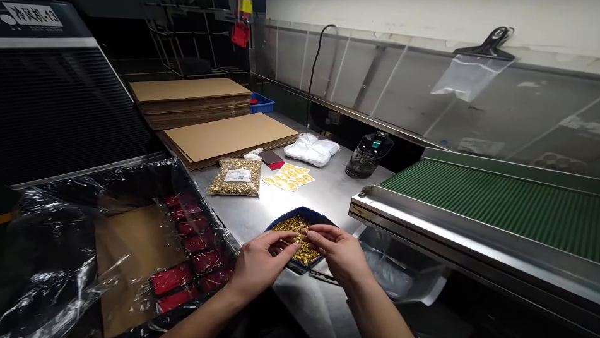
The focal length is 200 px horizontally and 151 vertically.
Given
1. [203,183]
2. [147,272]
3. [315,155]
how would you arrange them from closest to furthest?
[147,272] < [203,183] < [315,155]

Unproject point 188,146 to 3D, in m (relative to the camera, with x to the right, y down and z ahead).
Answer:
(-0.430, -0.112, 0.742)

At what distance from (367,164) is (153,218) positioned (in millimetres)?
820

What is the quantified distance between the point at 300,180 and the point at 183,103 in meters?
0.700

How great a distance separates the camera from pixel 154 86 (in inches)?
37.73

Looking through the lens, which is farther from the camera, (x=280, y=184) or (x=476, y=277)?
(x=280, y=184)

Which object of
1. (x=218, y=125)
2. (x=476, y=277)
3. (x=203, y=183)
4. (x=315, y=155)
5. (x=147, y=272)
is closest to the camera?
(x=476, y=277)

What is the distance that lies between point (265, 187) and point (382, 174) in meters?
0.483

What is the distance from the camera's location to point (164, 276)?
45.2cm

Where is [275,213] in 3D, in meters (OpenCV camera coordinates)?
(-0.077, 0.186, 0.598)

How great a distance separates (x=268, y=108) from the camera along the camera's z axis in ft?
3.974

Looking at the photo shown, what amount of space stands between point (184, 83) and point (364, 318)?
1.309 m

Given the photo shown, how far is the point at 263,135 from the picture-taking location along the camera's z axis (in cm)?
88.3

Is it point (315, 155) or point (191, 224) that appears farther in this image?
point (315, 155)

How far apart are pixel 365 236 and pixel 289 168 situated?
416 mm

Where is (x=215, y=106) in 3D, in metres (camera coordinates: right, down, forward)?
(-0.412, -0.398, 0.974)

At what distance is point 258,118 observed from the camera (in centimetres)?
105.2

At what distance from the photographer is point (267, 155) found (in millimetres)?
826

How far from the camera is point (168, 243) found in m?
0.532

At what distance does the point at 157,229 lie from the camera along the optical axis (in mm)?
602

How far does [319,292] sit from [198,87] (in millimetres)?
1185

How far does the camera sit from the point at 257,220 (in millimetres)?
564

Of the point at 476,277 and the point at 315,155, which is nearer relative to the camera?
the point at 476,277
